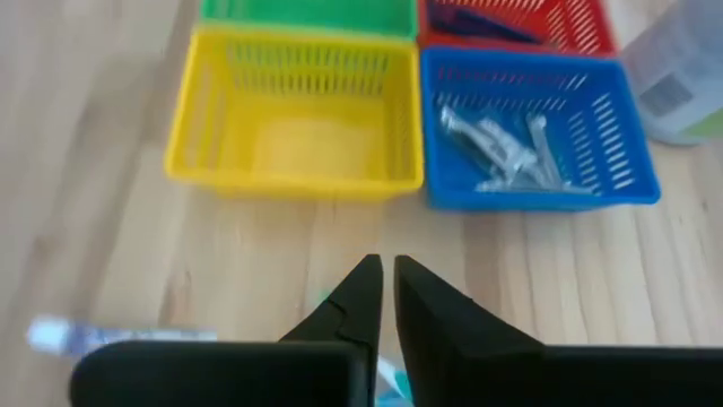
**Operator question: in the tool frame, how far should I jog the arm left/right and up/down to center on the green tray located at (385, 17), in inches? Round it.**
right 1, then up 4

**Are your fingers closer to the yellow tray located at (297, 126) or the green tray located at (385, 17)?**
yellow tray

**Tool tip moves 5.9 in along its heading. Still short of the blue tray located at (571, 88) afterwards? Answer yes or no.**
yes

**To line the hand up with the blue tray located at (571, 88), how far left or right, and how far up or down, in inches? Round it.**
right 6, then up 2

